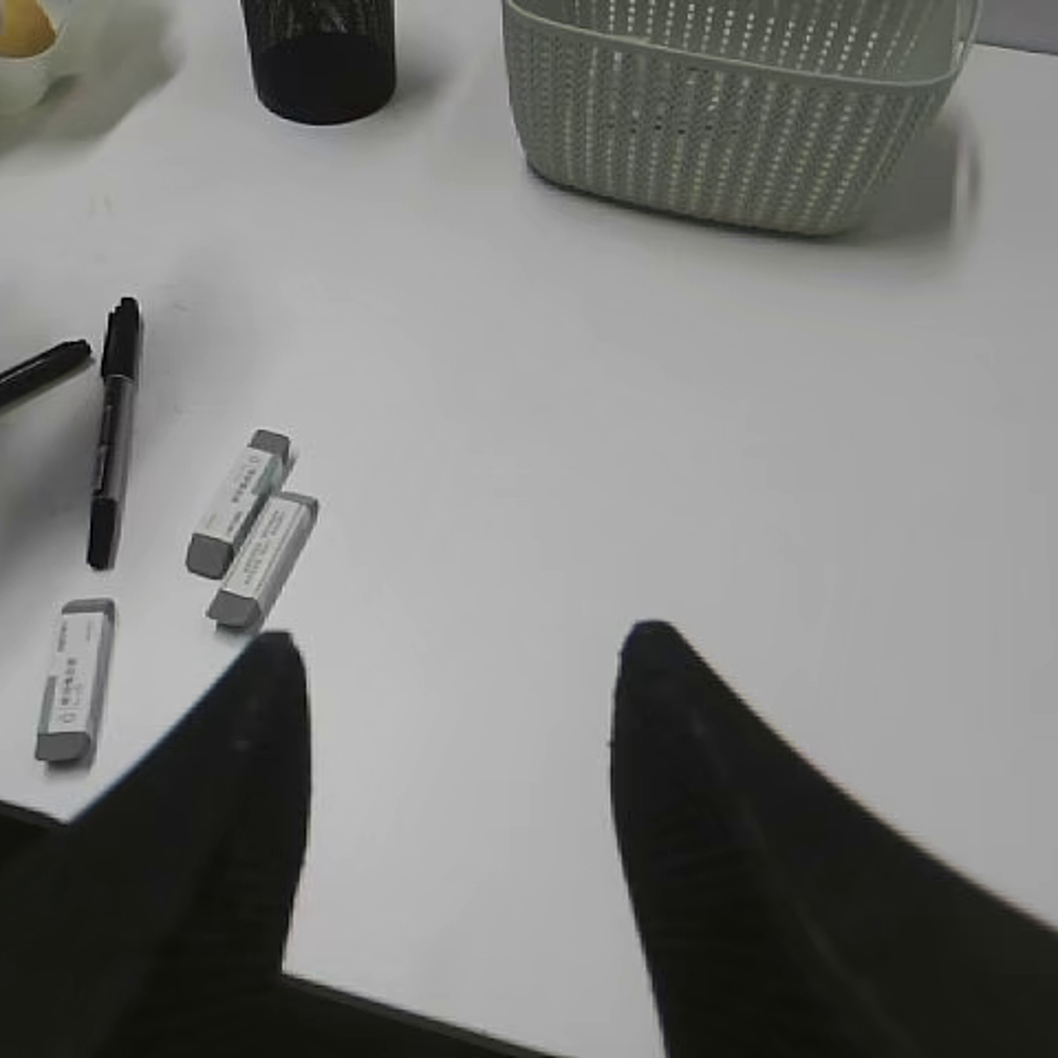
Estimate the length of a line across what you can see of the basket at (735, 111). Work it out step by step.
Real size ~ 17.6 cm
Edge pixels: (514, 117), (933, 117)
Size in the image = 933 - 514 = 419 px
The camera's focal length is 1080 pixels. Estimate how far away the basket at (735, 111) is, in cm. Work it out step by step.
Distance from the camera = focal length * real size / size in the image = 1080 * 17.6 / 419 = 45.4 cm
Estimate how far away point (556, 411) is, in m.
0.426
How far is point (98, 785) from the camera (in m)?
0.333
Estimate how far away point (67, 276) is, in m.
0.474
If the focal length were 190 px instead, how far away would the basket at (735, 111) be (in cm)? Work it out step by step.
Distance from the camera = focal length * real size / size in the image = 190 * 17.6 / 419 = 8.0 cm
